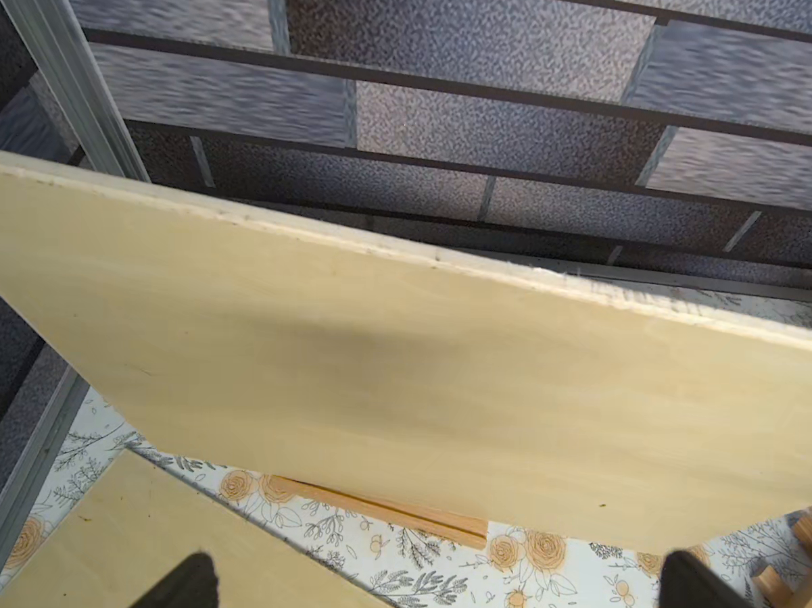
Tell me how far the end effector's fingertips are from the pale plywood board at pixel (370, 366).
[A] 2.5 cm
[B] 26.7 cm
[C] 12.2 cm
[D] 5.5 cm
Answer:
C
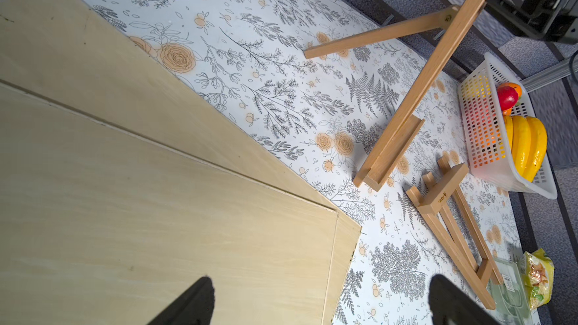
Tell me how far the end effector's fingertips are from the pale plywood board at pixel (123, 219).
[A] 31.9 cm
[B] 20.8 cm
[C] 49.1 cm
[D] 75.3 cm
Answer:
B
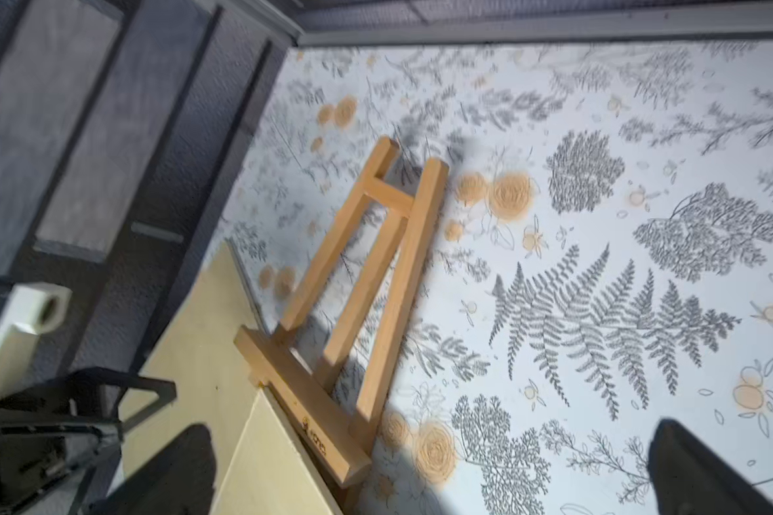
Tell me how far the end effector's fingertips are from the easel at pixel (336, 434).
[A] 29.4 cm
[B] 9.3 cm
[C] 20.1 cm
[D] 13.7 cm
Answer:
A
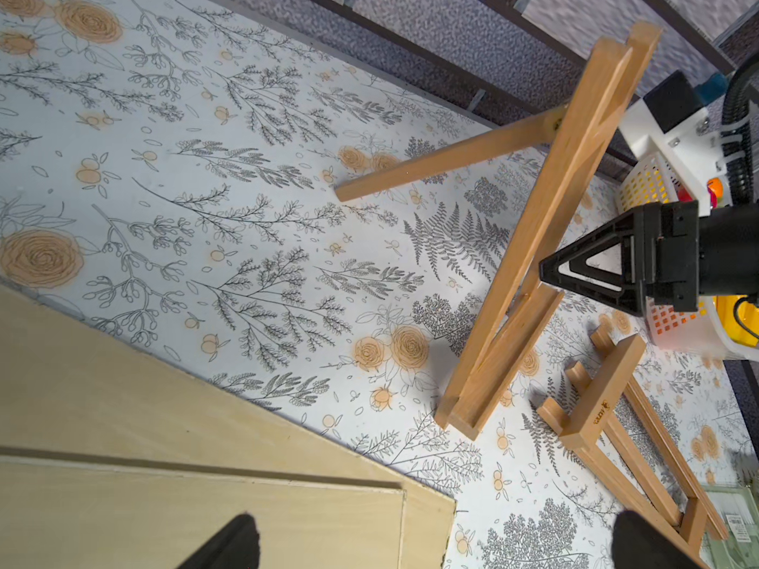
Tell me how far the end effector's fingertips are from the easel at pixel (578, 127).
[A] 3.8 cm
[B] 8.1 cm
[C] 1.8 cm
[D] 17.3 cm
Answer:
D
